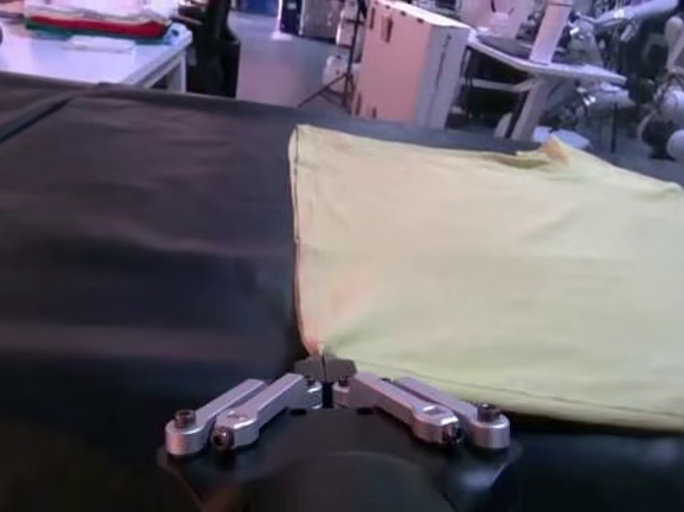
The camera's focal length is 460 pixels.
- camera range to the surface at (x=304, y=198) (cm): 47.0
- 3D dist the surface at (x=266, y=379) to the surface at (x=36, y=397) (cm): 12.6
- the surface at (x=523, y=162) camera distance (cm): 66.4
